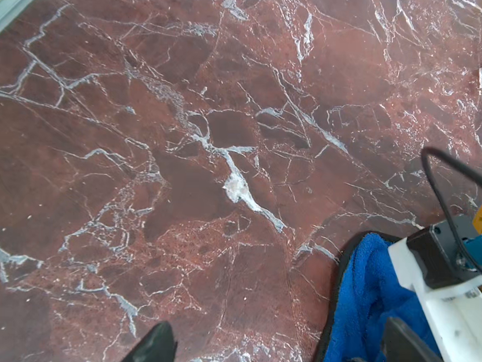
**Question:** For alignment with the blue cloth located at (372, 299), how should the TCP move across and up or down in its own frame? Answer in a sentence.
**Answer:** Move the gripper 84 mm to the right and 119 mm down.

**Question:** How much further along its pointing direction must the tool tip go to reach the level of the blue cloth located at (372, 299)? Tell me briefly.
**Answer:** Still 112 mm.

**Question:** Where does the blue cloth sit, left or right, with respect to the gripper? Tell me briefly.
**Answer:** Right for the blue cloth.

